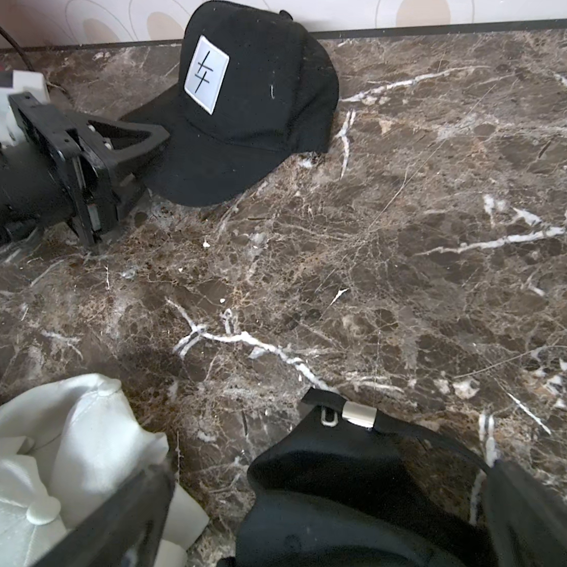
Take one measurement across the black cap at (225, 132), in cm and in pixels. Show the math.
Physical size ≈ 18.8 cm
Opposite edges: (179, 203), (299, 24)
Apparent size = √((299 − 179)² + (203 − 24)²) = 216 px
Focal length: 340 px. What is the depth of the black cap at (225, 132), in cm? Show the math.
Distance = focal length × physical size / apparent size = 340 × 18.8 / 216 = 29.6 cm
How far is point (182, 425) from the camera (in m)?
0.27
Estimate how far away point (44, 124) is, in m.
0.24
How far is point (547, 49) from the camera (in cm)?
30.4
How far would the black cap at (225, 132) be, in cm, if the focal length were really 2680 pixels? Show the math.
Distance = focal length × physical size / apparent size = 2680 × 18.8 / 216 = 233.3 cm
